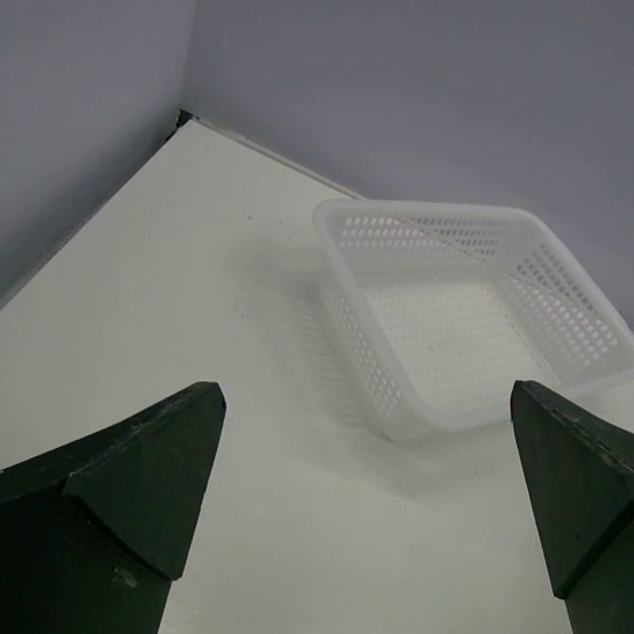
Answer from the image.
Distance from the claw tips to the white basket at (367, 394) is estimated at 352 millimeters.
